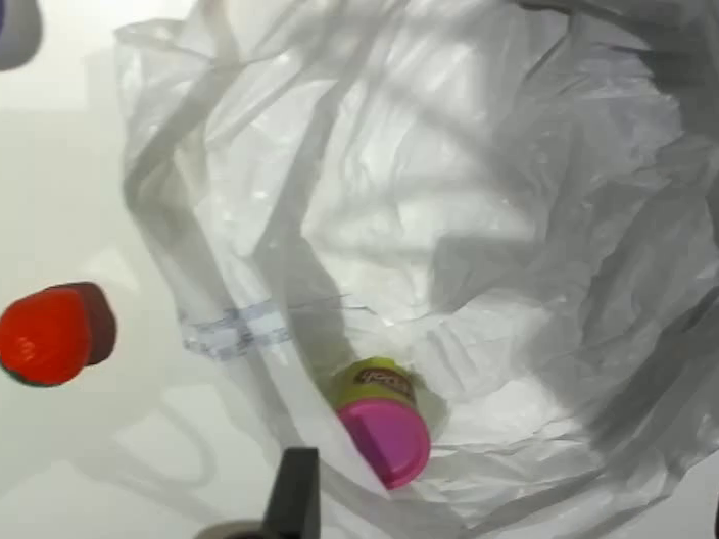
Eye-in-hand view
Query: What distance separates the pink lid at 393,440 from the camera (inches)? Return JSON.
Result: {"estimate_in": 13.6}
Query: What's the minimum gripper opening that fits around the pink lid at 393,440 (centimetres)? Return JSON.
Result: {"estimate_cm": 3.2}
